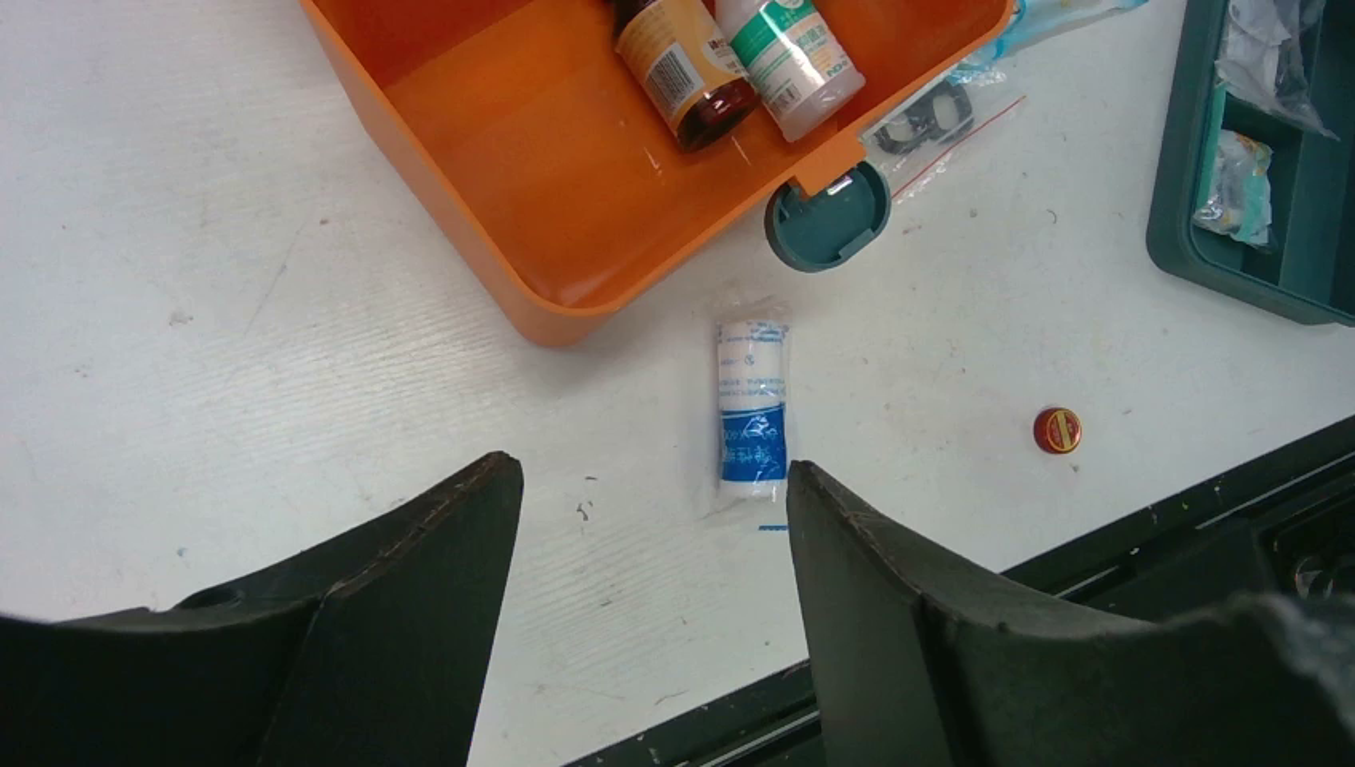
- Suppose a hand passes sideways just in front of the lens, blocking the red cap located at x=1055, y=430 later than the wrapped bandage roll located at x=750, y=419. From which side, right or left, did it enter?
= left
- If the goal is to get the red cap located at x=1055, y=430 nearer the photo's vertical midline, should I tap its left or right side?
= right
